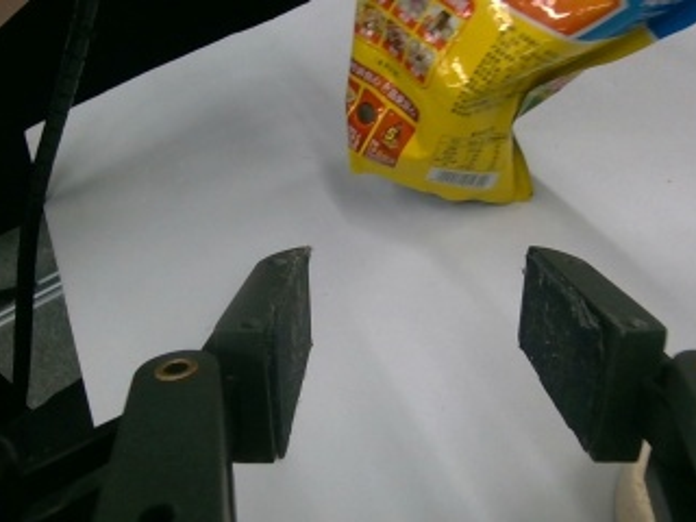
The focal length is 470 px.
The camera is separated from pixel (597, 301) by 3.0 in.
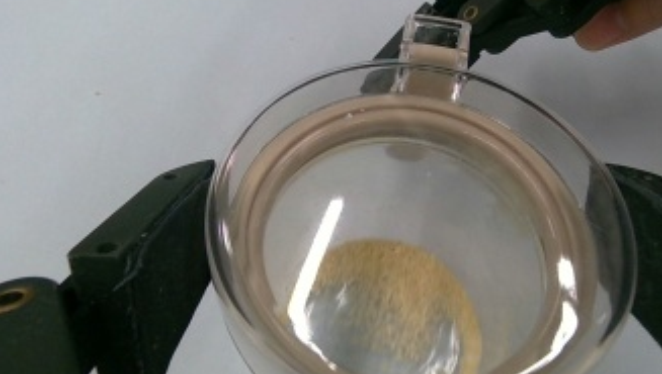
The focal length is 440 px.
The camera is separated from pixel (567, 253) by 3.3 in.
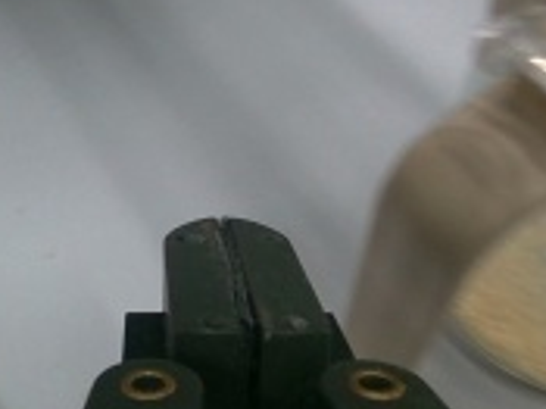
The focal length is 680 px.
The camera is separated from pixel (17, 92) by 8.9 in.
